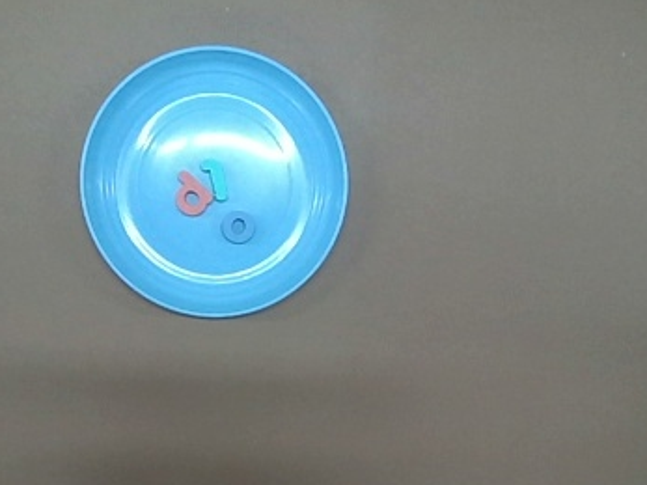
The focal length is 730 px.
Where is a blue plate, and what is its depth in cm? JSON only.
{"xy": [215, 180], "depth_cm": 55.2}
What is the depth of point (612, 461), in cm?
60.9
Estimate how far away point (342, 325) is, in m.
0.579
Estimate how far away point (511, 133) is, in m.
0.566
